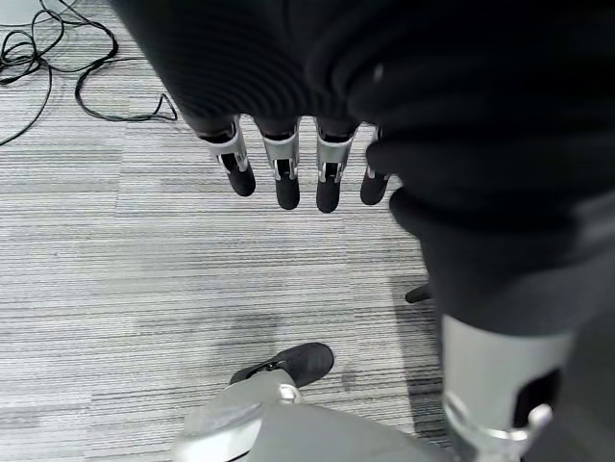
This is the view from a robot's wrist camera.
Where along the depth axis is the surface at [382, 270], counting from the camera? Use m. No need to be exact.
approximately 0.59 m
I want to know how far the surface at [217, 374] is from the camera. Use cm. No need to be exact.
approximately 50 cm
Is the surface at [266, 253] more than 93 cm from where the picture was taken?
no
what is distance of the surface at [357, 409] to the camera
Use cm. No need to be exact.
approximately 51 cm
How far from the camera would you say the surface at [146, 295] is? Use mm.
approximately 527 mm
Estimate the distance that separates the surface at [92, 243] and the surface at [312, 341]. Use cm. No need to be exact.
approximately 43 cm
